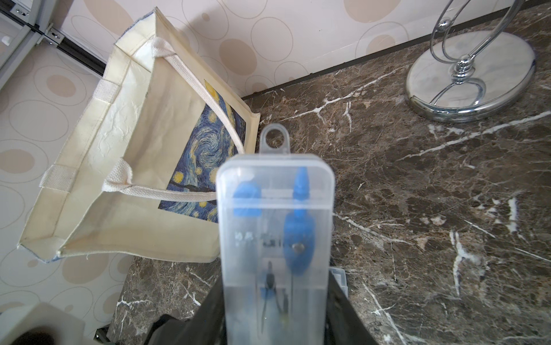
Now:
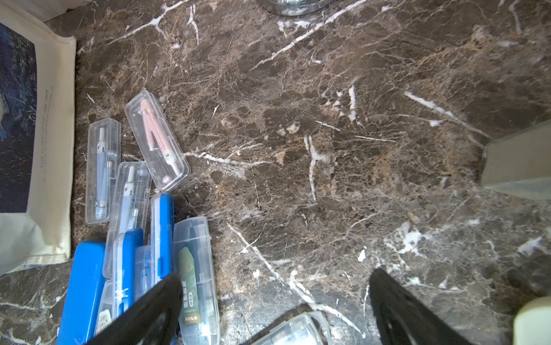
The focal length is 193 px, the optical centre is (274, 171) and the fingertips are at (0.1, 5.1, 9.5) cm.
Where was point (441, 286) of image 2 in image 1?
out of view
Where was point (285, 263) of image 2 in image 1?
[419, 342]
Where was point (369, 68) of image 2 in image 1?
[538, 185]
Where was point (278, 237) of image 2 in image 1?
[413, 314]
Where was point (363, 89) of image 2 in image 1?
[529, 204]
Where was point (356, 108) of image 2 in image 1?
[518, 221]
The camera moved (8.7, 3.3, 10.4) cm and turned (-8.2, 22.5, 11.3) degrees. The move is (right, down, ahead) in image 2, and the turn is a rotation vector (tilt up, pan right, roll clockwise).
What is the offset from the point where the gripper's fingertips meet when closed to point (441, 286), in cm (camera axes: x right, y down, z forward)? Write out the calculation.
In image 1: out of view, so can't triangulate
Depth by eye ≈ 17.4 cm
Right of the camera ≈ 15.1 cm
Down from the camera ≈ 9.7 cm
From the fingertips = (right, down, depth) - fingertips = (15.1, 9.7, 17.4) - (0.1, 5.1, 9.5) = (15.0, 4.6, 7.9) cm
Would closing now pinch that exact spot? no
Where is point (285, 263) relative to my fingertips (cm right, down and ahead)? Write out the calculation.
In image 1: (419, 342)
Lens distortion: small
Corrected for the turn = (419, 342) rotated by (8.2, -22.5, -11.3) degrees = (336, 257)
Parallax in x = 336 - 285 = 51 px
Pixels from centre = 336 - 274 = 62 px
Depth = (focal length · move right - pixels from centre · move ahead) / parallax = (193 · 8.7 - 62 · 10.4) / 51 = (1679.1 - 644.8) / 51 = 1034.3 / 51 = 20.3 cm
Right of the camera ≈ 1.2 cm
Down from the camera ≈ 9.1 cm
From the fingertips = (right, down, depth) - fingertips = (1.2, 9.1, 20.3) - (0.1, 5.1, 9.5) = (1.1, 4.0, 10.8) cm
Would closing now pinch that exact spot? no
